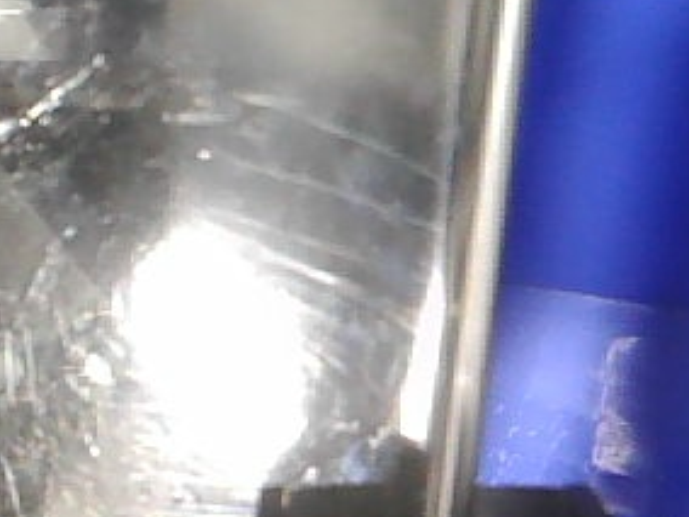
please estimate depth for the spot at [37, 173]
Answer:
21.3 centimetres
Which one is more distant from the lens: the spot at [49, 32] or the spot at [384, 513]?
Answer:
The spot at [49, 32]
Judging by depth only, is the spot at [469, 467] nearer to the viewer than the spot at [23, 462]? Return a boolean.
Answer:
True
